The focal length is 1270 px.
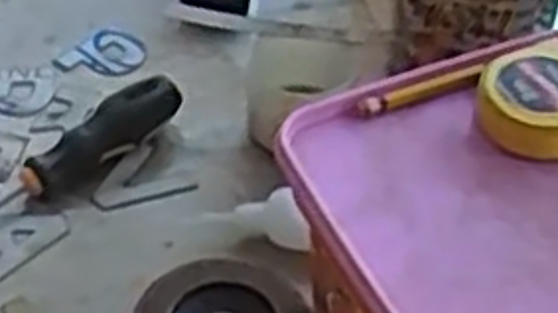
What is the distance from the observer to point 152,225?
72.1 cm

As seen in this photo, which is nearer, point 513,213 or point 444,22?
point 513,213

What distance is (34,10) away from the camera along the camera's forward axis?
2.786 ft

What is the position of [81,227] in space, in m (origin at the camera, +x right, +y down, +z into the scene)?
(-0.111, 0.040, 0.715)

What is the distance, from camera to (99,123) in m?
0.741

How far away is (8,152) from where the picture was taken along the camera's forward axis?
0.745m

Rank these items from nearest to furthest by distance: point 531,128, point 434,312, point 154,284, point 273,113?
point 434,312, point 531,128, point 154,284, point 273,113

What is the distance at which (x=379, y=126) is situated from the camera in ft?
1.995

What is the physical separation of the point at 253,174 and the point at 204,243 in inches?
2.22

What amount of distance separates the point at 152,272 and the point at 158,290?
1.29 inches

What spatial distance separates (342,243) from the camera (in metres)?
0.540

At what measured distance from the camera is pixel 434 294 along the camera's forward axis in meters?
0.538

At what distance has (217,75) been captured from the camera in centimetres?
79.5

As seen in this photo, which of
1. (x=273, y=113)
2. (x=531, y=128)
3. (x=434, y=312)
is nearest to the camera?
(x=434, y=312)

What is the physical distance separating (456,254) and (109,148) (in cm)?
25.5

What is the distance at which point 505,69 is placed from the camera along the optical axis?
59.8cm

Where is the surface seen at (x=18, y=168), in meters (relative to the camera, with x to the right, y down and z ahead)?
(-0.149, 0.007, 0.727)

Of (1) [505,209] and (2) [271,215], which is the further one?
(2) [271,215]

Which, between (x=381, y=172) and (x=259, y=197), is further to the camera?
(x=259, y=197)

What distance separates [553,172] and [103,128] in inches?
10.79

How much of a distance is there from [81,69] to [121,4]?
5.3cm

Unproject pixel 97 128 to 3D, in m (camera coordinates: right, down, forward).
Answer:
(-0.105, -0.016, 0.737)

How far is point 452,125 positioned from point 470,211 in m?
0.055
